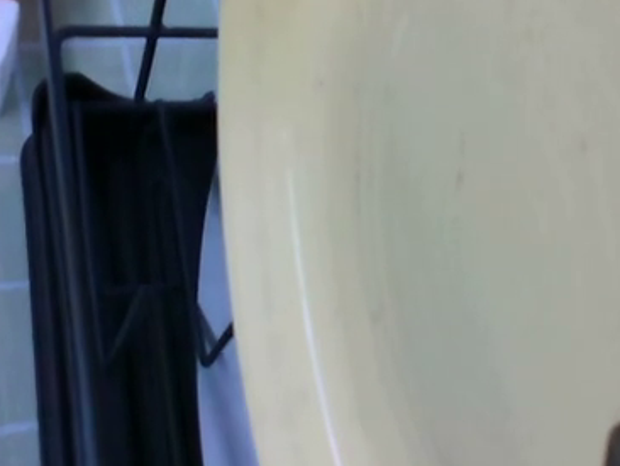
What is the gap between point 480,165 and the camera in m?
0.17

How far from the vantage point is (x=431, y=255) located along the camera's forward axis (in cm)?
19.2

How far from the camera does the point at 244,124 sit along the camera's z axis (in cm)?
22.9

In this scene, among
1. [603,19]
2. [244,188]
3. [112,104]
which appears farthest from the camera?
[112,104]

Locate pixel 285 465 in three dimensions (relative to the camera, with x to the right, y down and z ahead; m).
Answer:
(-0.005, 0.049, 0.216)

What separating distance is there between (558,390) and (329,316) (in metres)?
0.07

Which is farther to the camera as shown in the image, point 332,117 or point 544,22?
point 332,117

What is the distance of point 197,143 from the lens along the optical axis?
14.42 inches

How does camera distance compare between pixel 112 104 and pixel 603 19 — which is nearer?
pixel 603 19

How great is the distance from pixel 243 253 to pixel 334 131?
0.04 meters

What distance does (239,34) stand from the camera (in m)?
0.22

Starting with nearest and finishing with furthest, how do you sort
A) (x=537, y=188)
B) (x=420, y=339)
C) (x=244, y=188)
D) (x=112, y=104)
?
(x=537, y=188), (x=420, y=339), (x=244, y=188), (x=112, y=104)

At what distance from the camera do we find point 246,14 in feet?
0.72

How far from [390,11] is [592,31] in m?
0.06

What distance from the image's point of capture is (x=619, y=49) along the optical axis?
13.1cm

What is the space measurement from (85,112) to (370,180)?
0.566 ft

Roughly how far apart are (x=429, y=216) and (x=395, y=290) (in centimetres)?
2.0

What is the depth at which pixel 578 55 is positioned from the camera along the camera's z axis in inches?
5.57

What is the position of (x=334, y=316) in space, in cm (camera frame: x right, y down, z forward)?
(0.5, 1.8, 22.0)

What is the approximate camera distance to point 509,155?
0.17 meters

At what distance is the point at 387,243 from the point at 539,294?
0.169 ft

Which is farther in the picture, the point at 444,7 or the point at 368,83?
the point at 368,83

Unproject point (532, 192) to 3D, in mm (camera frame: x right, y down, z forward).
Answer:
(34, -6, 159)
